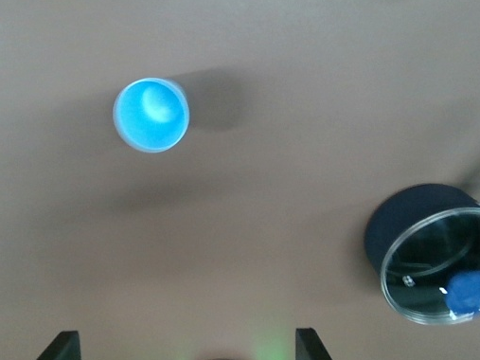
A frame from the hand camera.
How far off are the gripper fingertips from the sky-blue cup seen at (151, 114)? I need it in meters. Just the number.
0.340
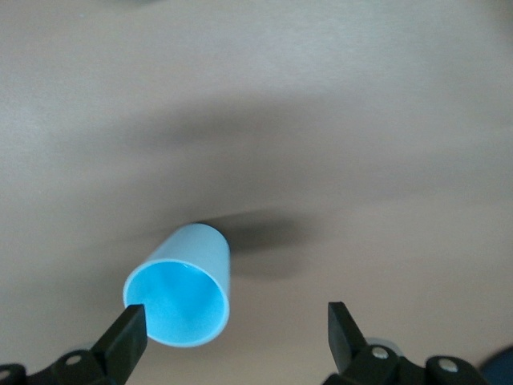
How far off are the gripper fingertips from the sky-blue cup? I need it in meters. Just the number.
0.131
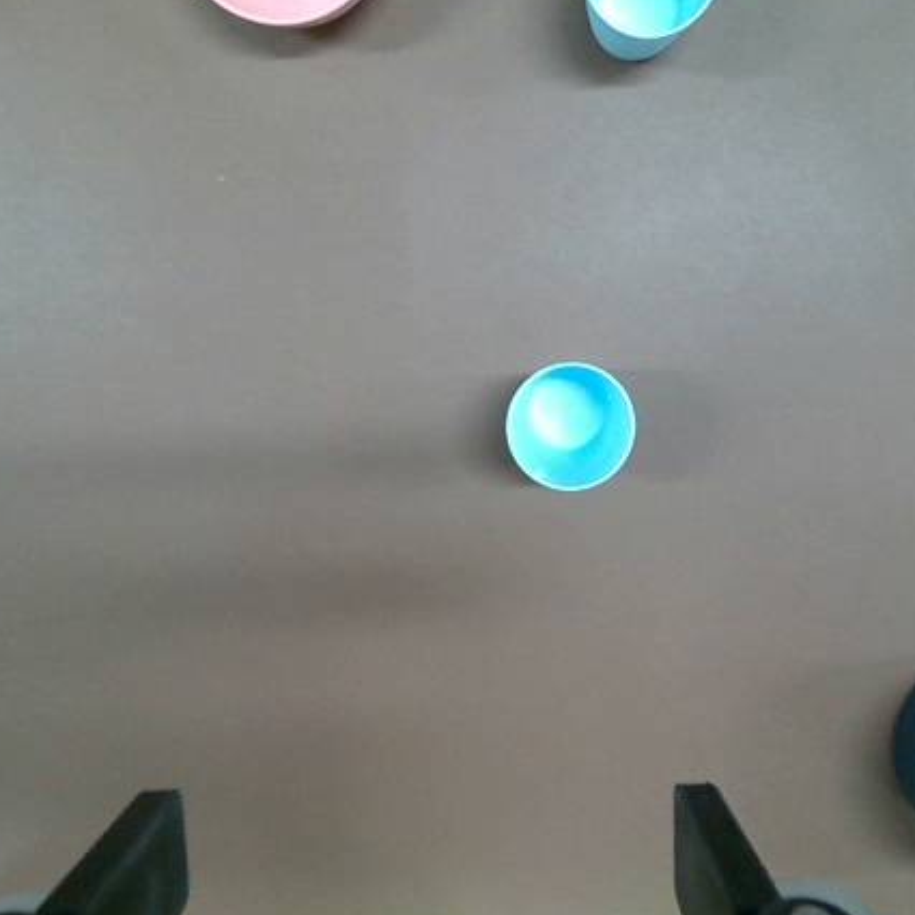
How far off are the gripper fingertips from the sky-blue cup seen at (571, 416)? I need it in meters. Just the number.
0.412
